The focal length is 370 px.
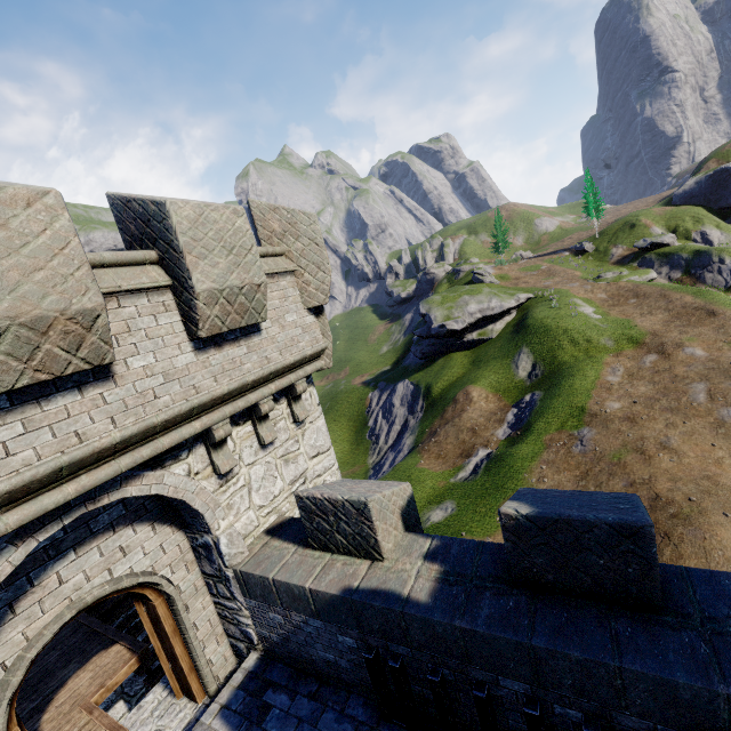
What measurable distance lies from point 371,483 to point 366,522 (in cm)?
100

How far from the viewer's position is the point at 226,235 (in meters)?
5.37

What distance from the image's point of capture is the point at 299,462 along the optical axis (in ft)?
24.8

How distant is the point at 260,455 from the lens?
6707 millimetres

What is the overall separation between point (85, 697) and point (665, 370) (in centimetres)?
3466

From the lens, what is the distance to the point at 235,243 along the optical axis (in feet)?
18.0

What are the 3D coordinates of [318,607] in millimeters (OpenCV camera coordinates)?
(-646, 3294, 4984)

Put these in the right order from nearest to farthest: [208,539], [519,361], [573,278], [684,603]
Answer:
[684,603]
[208,539]
[519,361]
[573,278]

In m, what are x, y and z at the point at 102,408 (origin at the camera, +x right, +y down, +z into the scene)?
(-3.03, 0.49, 4.20)

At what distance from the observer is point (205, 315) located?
505 centimetres

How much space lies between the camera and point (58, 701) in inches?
265

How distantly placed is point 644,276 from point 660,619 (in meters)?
51.5

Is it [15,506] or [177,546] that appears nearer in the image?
[15,506]

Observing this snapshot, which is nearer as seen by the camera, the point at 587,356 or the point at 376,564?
the point at 376,564

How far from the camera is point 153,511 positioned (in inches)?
224

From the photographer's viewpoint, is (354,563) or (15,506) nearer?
(15,506)

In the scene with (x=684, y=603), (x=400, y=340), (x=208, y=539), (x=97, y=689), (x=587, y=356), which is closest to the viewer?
(x=684, y=603)

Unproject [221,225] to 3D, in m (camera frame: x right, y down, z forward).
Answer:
(-2.10, -2.03, 5.30)

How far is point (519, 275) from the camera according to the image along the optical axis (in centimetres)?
5553

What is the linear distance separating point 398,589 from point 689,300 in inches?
1656

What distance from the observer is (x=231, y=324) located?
5.52 meters

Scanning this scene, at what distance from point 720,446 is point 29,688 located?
97.4 feet

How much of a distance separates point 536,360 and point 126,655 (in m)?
35.9
